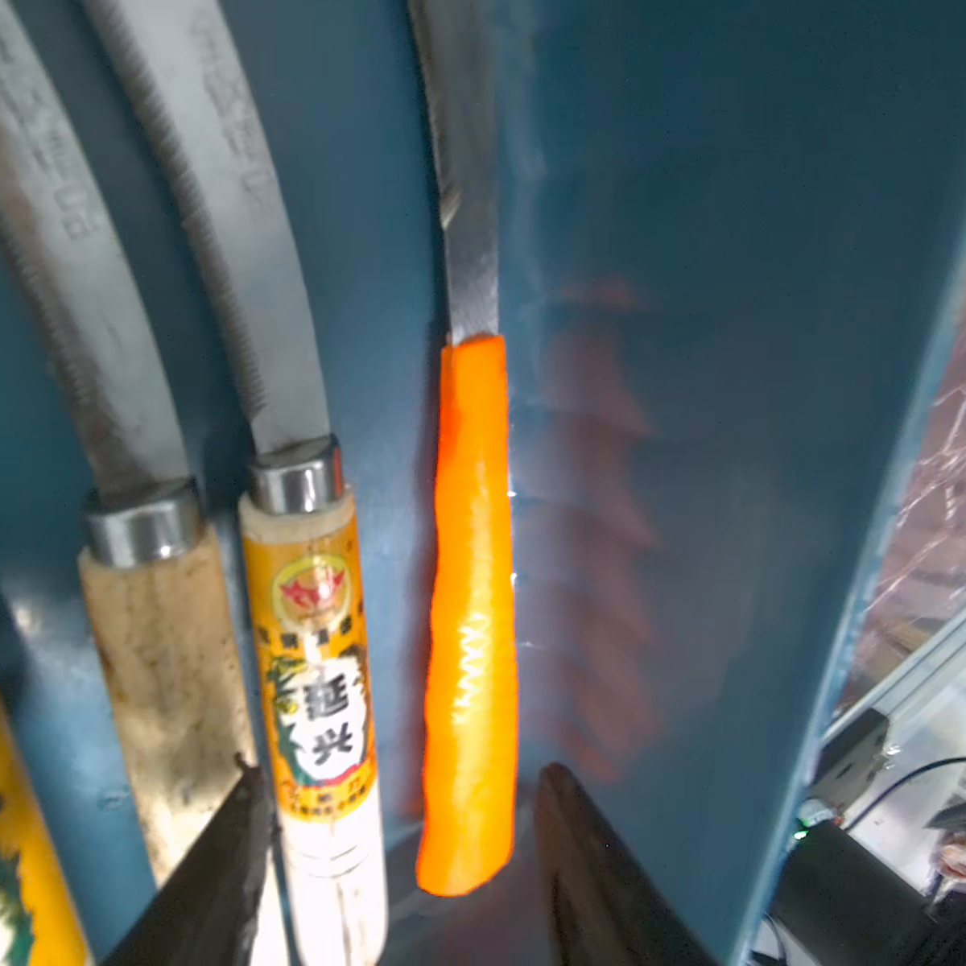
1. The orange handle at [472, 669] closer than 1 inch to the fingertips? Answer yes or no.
no
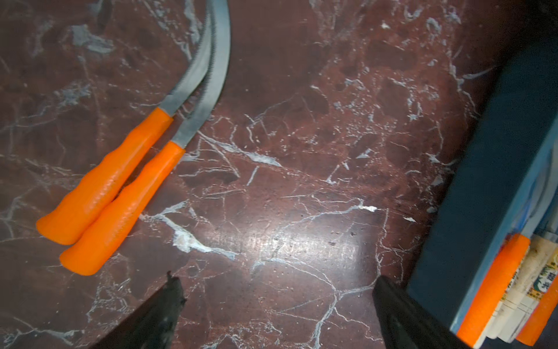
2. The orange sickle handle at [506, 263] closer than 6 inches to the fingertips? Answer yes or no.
no
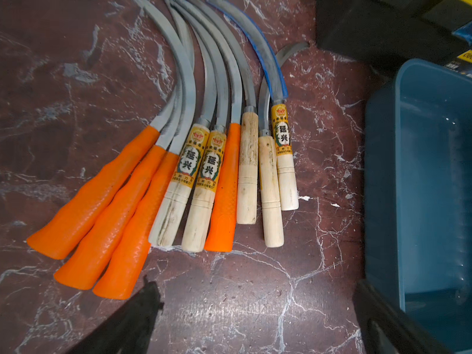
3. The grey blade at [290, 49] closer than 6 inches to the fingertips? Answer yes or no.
no
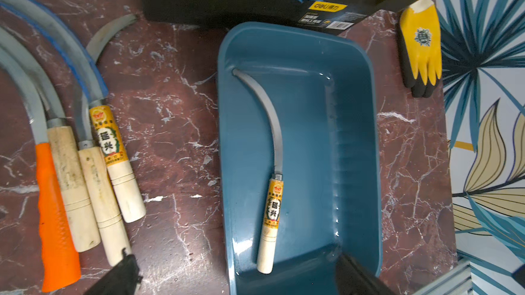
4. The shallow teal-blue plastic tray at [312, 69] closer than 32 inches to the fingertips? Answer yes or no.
yes
